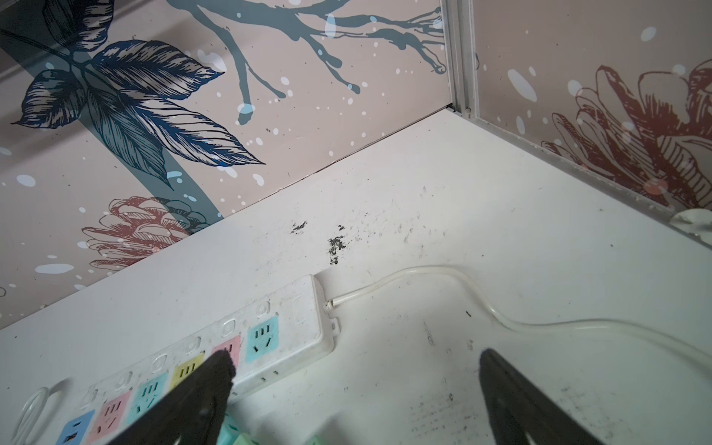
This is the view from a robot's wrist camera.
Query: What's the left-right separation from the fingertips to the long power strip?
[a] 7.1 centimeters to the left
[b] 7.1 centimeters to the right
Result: [a] 7.1 centimeters to the left
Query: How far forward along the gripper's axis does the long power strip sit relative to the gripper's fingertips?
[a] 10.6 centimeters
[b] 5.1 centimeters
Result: [a] 10.6 centimeters
